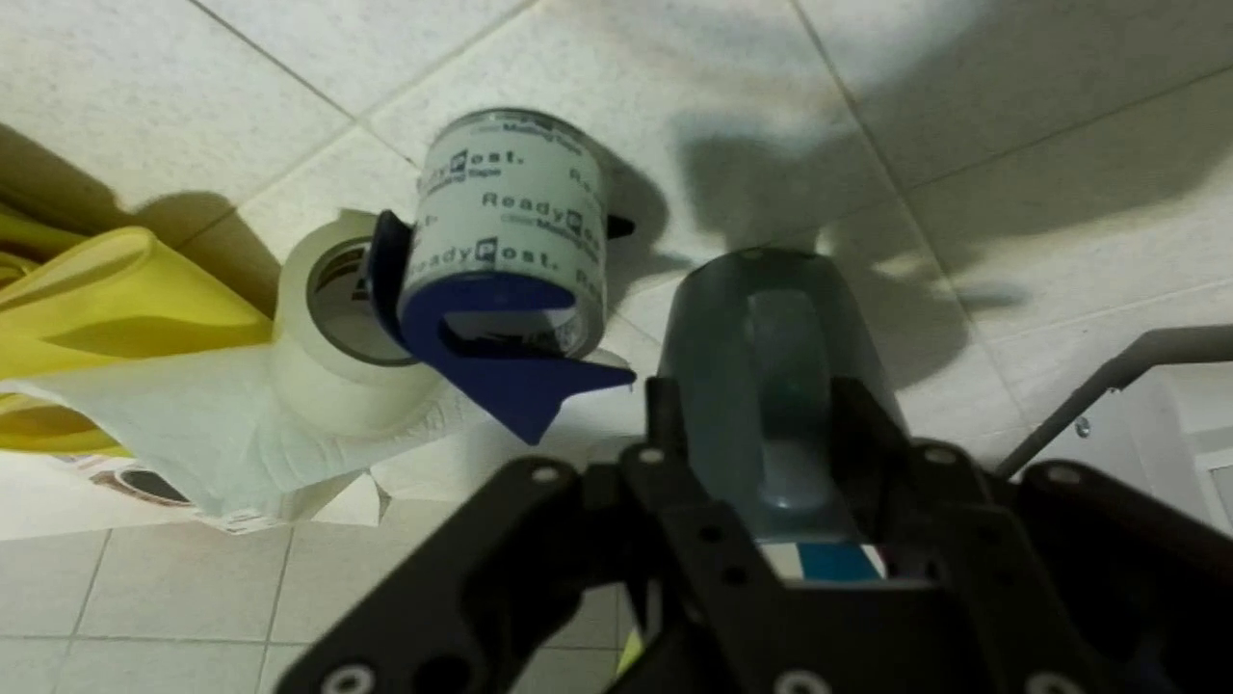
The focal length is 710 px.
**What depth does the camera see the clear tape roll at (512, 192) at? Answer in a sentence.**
Along the camera's viewing axis, the clear tape roll at (512, 192) is 16.9 centimetres out.

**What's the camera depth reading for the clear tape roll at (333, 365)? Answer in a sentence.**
From the viewpoint of this photo, the clear tape roll at (333, 365) is 19.3 centimetres away.

